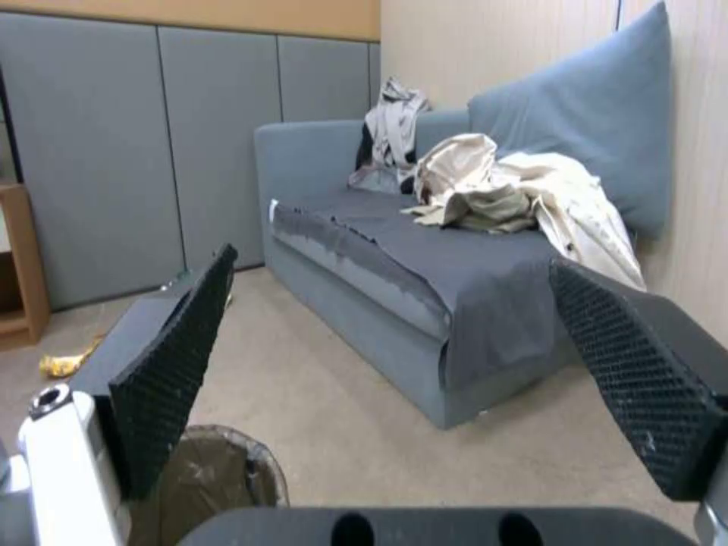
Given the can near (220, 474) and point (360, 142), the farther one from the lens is point (360, 142).
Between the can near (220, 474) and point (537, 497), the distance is 0.54 meters.
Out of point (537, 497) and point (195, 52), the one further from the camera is point (195, 52).
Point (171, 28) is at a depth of 1.53 meters.
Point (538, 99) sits 1.12 meters from the camera.
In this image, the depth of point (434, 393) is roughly 0.80 meters.
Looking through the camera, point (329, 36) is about 1.86 meters away.
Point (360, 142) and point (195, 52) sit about 0.79 meters from each other.
